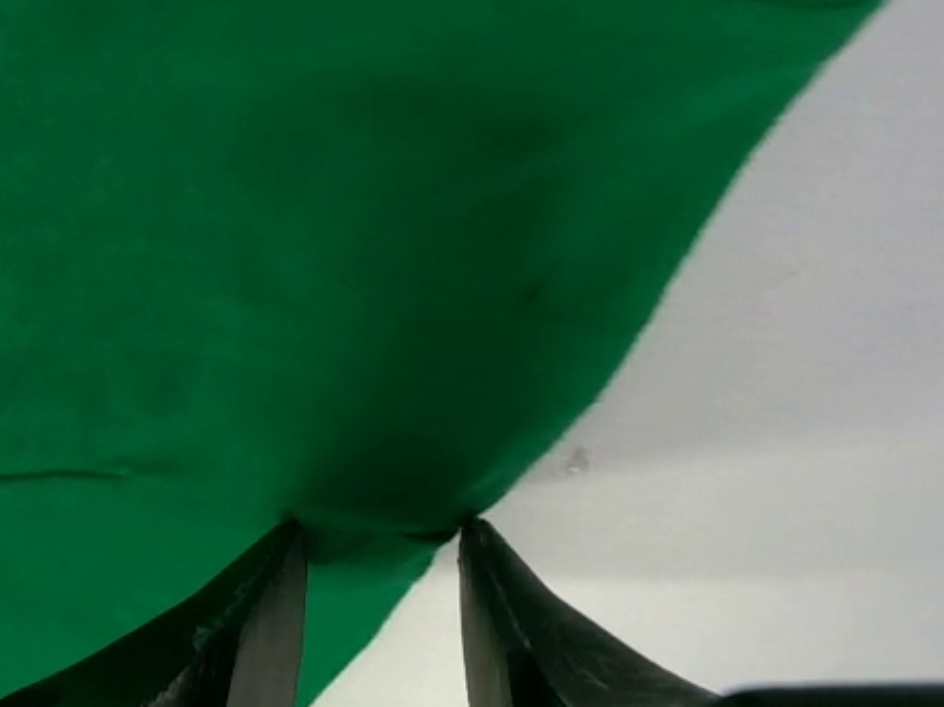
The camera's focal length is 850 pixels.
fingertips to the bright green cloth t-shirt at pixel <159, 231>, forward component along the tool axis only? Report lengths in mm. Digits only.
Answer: 19
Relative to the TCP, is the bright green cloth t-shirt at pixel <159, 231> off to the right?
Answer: no
